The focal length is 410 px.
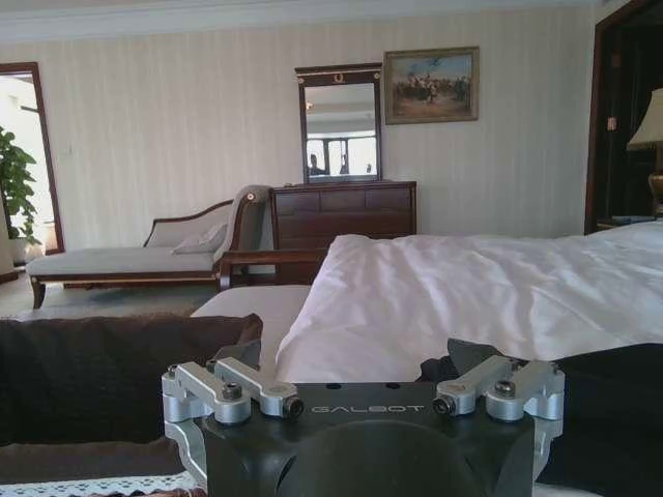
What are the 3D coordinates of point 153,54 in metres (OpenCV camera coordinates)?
(-1.586, -1.771, 3.591)

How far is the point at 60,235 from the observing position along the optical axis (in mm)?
3880

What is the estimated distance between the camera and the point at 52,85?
3.664 meters

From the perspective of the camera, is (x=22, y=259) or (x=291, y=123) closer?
(x=291, y=123)

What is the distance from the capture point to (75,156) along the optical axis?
3.754m

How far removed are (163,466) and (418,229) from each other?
11.684 ft

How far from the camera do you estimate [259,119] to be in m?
3.644

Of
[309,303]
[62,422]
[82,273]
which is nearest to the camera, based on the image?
[62,422]

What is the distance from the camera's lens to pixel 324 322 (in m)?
0.642

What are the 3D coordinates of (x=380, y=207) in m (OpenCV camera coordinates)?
(0.374, -0.369, 3.235)

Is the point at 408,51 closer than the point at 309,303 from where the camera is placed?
No

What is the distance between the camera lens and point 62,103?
3.683 m

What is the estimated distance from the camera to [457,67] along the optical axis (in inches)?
137.40

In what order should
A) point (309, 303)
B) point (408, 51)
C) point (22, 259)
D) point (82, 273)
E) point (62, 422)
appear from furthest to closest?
point (22, 259)
point (408, 51)
point (82, 273)
point (309, 303)
point (62, 422)

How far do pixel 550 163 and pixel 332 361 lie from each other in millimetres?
3765

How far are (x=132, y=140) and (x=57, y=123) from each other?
2.311 feet

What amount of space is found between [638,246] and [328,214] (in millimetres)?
2183

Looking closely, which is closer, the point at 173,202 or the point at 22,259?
the point at 173,202

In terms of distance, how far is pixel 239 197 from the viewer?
301.8 centimetres

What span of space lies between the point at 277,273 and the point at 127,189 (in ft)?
5.540

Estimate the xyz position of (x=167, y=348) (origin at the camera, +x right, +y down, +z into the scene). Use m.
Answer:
(-0.246, 0.140, 0.605)

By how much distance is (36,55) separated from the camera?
3.628 m

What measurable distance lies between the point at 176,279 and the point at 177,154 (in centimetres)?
127.1
